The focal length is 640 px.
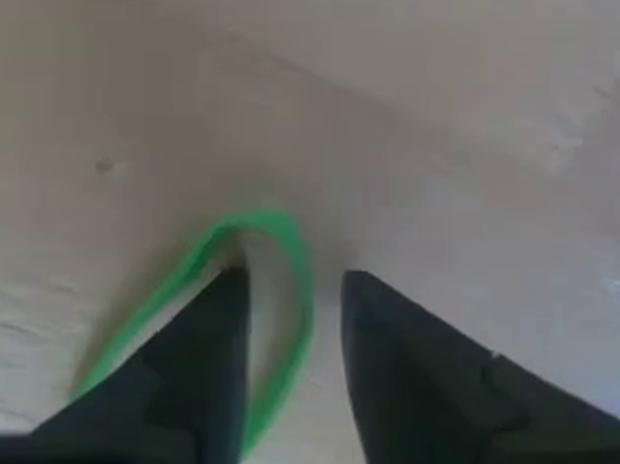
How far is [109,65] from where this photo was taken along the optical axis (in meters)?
0.080

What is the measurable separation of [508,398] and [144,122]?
5.6cm

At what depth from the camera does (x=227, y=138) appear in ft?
0.296

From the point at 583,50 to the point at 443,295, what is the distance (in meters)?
0.045

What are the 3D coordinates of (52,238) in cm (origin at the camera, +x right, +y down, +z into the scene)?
(-3.8, 0.1, 9.0)

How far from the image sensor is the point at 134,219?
9.2cm

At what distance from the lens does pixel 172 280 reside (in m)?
0.098

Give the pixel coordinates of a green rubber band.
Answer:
[256, 223]

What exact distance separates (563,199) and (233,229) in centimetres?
5.6

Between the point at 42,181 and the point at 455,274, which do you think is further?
the point at 455,274

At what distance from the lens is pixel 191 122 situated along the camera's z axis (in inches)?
3.45

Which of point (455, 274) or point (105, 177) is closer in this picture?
point (105, 177)

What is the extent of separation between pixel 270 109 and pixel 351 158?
0.050ft

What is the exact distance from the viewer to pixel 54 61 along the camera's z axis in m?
0.078

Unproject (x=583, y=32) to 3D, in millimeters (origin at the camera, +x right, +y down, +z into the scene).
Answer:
(40, -30, 97)

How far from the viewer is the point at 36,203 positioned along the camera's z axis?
8.7 centimetres

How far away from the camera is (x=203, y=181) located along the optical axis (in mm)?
92
